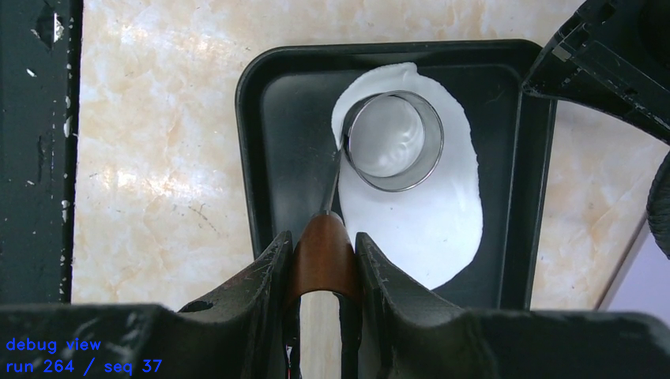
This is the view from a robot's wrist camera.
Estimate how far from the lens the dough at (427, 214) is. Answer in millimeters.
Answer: 291 mm
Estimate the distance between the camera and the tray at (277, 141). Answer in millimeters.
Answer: 264 mm
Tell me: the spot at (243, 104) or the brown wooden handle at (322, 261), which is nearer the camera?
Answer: the brown wooden handle at (322, 261)
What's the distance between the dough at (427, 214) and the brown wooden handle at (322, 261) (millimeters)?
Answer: 199 mm
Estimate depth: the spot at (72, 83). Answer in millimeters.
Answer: 235 mm
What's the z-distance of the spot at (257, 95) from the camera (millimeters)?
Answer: 249 mm
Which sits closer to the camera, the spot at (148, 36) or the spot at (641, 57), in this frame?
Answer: the spot at (641, 57)
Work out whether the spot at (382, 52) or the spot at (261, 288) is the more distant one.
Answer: the spot at (382, 52)
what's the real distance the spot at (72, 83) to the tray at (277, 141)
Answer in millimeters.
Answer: 146 mm
